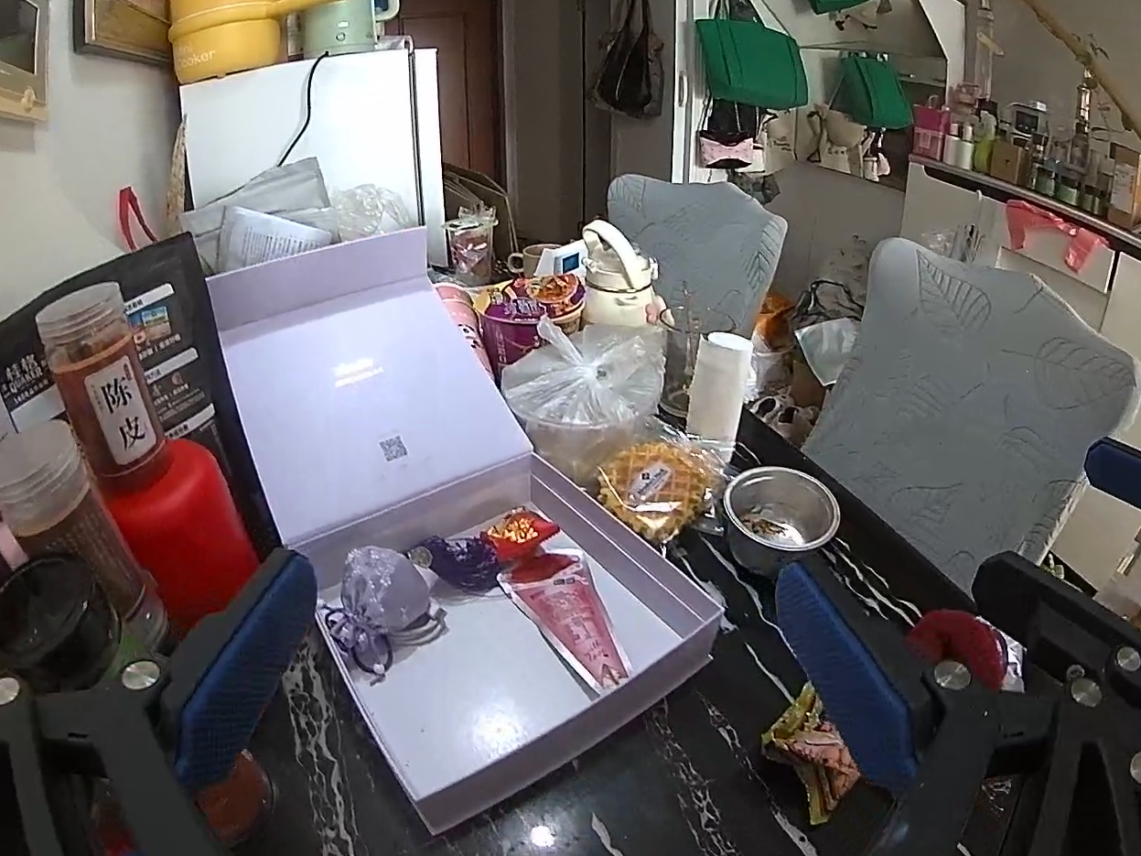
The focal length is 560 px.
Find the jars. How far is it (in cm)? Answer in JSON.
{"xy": [87, 405], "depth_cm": 23.9}
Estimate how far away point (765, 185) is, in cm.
206.2
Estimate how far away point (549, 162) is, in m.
3.332
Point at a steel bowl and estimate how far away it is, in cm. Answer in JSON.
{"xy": [782, 516], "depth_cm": 45.3}
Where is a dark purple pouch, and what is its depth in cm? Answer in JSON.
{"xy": [464, 562], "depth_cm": 42.3}
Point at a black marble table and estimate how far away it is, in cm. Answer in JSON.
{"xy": [636, 853], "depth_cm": 23.3}
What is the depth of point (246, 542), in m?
0.347
